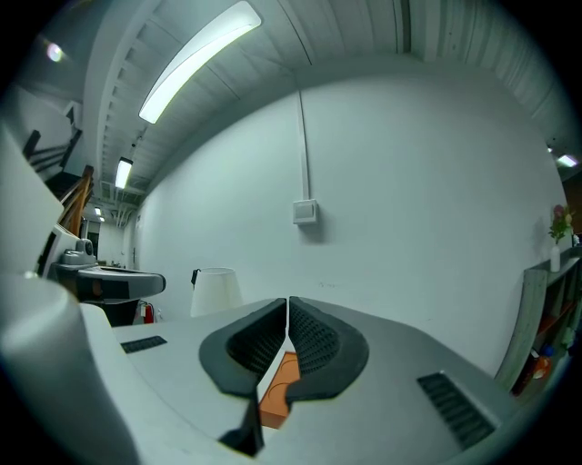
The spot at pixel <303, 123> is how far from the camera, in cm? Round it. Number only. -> 59
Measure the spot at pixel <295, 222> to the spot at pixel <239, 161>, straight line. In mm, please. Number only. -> 561
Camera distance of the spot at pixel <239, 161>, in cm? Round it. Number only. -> 74
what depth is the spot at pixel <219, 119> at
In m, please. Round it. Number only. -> 0.99
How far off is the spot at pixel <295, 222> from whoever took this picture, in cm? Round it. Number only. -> 50
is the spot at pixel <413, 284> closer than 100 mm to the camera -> no
